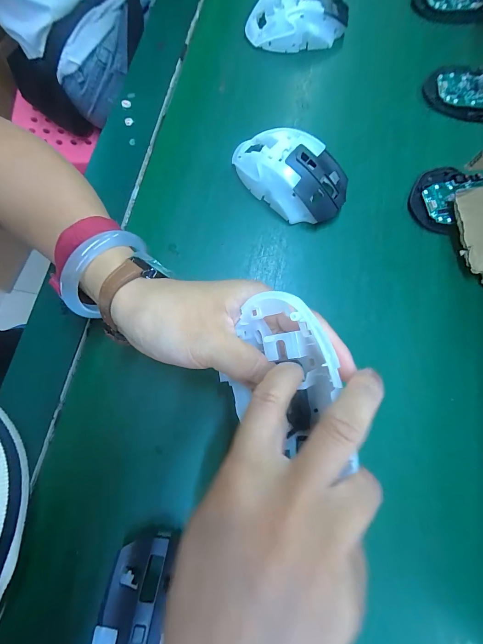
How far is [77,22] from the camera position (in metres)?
0.465

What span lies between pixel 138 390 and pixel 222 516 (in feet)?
0.524

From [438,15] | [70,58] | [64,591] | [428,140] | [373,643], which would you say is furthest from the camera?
[70,58]

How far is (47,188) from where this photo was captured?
0.224 metres

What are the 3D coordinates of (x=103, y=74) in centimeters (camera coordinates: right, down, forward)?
(-23.4, -41.8, 50.0)

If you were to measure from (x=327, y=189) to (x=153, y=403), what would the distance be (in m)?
0.246

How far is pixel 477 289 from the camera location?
10.81 inches

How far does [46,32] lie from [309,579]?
2.352 ft

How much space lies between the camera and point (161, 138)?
12.40 inches

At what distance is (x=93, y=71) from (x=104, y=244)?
0.502 meters

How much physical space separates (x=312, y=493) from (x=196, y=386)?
0.499 ft

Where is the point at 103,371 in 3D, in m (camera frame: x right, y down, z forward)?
(-0.120, 0.043, 0.256)

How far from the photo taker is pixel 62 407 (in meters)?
0.244

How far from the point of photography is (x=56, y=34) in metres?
0.476

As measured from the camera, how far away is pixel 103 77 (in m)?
0.503

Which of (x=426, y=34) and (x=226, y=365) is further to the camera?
(x=426, y=34)

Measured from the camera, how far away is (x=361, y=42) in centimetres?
35.0

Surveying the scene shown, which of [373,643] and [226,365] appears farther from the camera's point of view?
[373,643]

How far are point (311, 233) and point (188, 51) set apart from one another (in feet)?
0.872

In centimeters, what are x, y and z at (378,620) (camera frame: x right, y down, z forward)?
(12.5, 27.3, 27.0)

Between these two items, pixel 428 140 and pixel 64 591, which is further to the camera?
pixel 428 140

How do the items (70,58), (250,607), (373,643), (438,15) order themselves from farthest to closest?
(70,58) > (438,15) > (373,643) > (250,607)

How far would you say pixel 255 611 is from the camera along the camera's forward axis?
0.346ft
